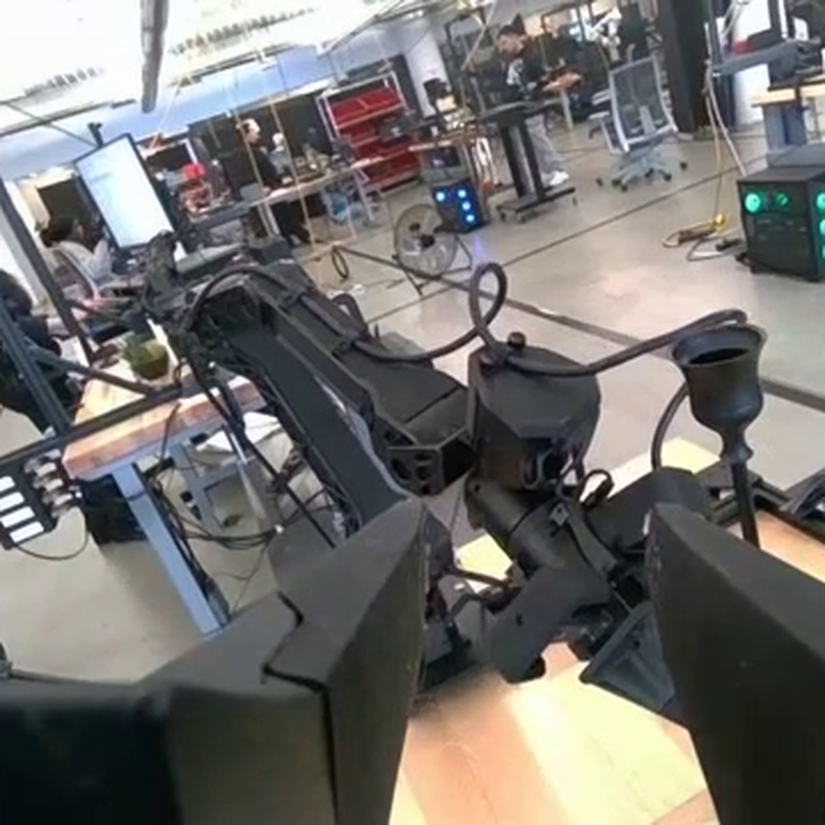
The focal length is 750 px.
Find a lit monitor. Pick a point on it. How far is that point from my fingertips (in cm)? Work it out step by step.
Where the fingertips would meet: pixel (547, 535), depth: about 10.9 cm
Lit monitor: pixel (118, 184), depth: about 299.2 cm
Ahead = object depth - fingertip depth = 299.2 - 10.9 = 288.3 cm
Right of the fingertips: about -145.4 cm
Down from the fingertips: about -92.4 cm
Straight-line distance = sqrt(ahead^2 + right^2 + down^2) = sqrt(288.3^2 + (-145.4)^2 + (-92.4)^2) = 335.9 cm
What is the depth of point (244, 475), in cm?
274.3
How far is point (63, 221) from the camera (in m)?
3.858
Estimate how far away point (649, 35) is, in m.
5.184
